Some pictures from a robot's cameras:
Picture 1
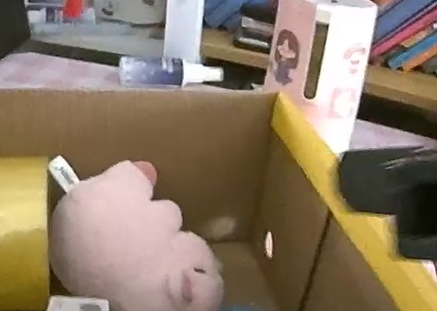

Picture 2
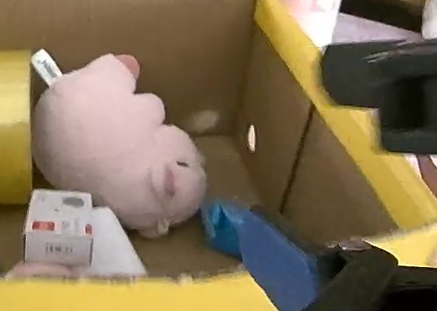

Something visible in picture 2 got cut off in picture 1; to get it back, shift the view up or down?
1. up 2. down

2. down

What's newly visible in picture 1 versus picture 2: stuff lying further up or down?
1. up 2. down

1. up

